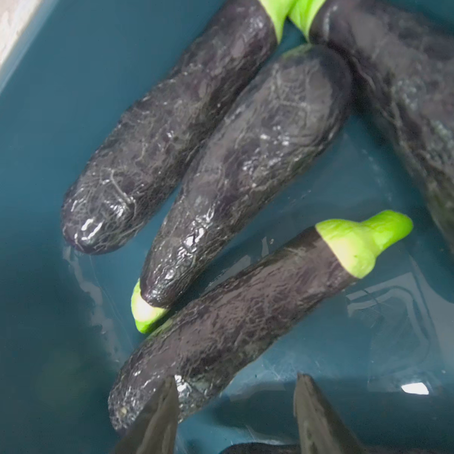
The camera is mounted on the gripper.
1. Would the eggplant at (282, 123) be narrow enough to fit between fingers spread 0.01 m apart? (yes/no)
No
2. What horizontal direction, left or right, takes the eggplant to the teal bin at (37, 333) in this picture?
Left
3. If the robot picked up the teal bin at (37, 333) and carried it over to the eggplant, would it move up or down in the image?
Up
